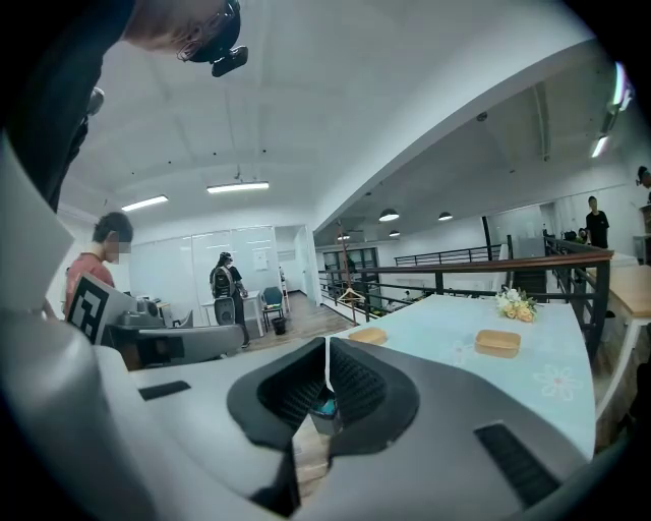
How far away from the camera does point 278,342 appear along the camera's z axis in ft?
7.26

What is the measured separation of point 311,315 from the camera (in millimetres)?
3330

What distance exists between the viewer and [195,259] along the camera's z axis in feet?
10.32

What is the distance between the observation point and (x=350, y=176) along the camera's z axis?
2110mm

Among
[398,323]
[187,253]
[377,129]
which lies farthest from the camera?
[187,253]

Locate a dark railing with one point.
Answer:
(528,262)

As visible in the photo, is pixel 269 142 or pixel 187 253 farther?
pixel 187 253

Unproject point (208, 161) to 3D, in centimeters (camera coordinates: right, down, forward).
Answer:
(-257.6, -210.1, 239.7)

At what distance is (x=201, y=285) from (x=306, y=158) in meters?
3.97

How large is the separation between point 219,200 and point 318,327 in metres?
3.87

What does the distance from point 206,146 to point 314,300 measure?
172.23 inches

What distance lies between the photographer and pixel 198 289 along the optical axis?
3.15 m

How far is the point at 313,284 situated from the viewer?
4107 millimetres

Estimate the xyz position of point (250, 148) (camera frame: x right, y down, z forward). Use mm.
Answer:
(-1606, -2277, 2492)

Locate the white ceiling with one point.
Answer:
[335, 92]

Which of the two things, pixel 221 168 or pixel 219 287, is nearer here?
pixel 219 287

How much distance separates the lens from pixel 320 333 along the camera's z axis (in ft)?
7.86

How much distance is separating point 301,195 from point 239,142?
2.03m

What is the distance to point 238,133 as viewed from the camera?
2066 millimetres
